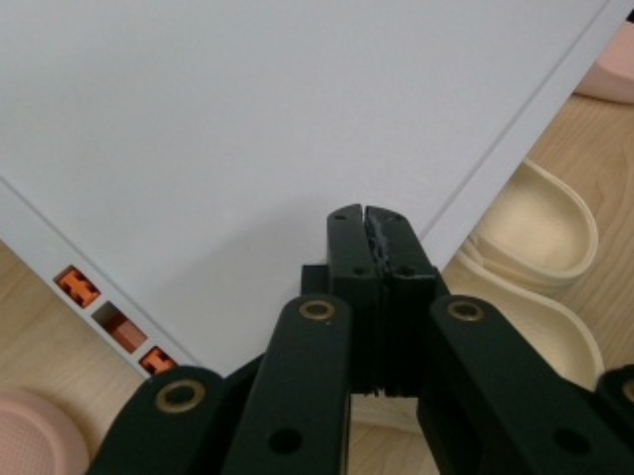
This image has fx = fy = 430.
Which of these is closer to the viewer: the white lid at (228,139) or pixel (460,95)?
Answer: the white lid at (228,139)
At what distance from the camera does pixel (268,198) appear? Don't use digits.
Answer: four inches
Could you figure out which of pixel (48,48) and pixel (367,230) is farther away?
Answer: pixel (48,48)
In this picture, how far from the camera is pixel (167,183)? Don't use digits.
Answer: four inches
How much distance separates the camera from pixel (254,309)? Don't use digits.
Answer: four inches
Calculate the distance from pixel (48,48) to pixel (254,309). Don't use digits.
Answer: four inches
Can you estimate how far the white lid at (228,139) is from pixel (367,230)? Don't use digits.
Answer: two inches
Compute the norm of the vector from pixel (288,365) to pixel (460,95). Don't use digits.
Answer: five inches
